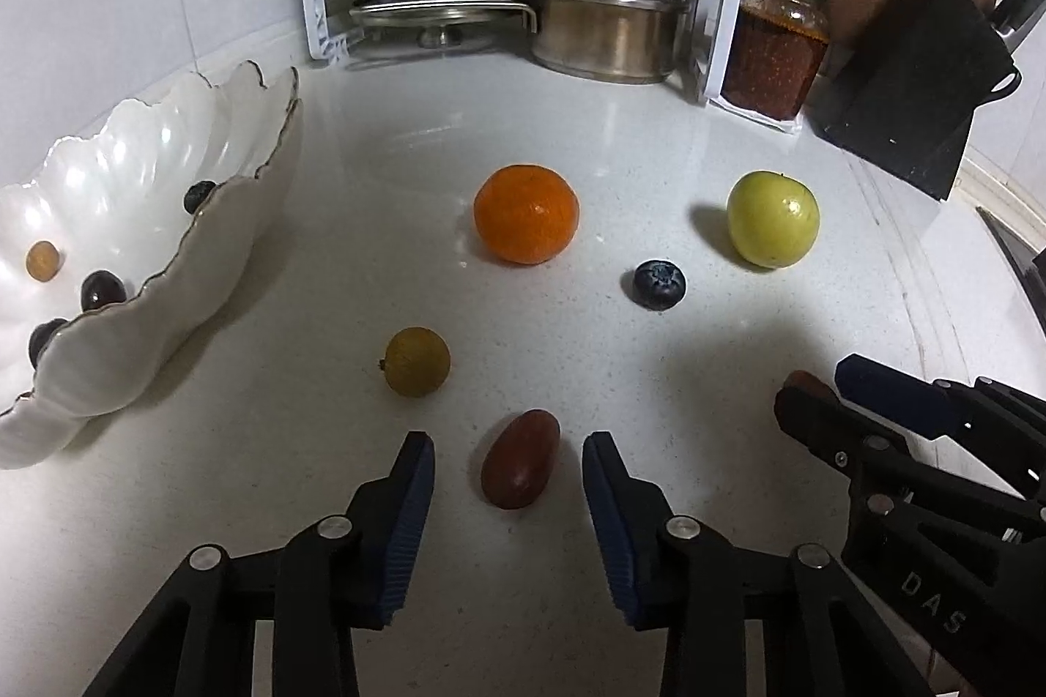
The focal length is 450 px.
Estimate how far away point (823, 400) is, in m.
0.115
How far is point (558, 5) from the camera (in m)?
0.313
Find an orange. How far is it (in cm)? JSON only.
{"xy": [527, 209], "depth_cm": 17.1}
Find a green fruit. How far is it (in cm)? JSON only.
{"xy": [775, 219], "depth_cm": 16.9}
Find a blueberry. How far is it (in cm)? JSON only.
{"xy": [661, 285], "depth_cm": 16.9}
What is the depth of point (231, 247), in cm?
13.2
